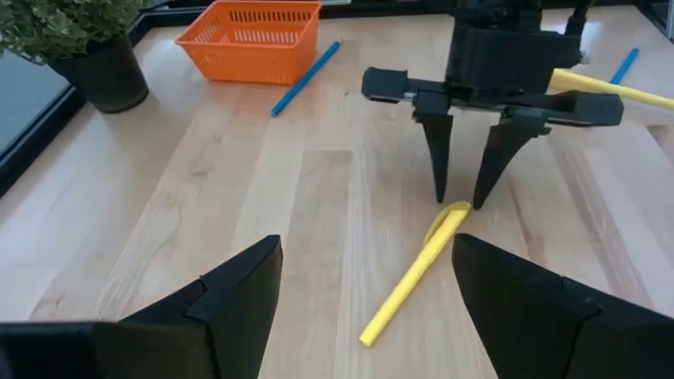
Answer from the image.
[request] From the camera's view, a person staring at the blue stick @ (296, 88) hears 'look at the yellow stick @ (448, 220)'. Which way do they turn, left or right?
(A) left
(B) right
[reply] (B)
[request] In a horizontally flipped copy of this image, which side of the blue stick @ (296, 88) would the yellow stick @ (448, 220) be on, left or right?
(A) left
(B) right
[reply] (A)
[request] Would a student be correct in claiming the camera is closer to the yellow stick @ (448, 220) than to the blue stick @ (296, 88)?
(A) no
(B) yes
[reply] (B)
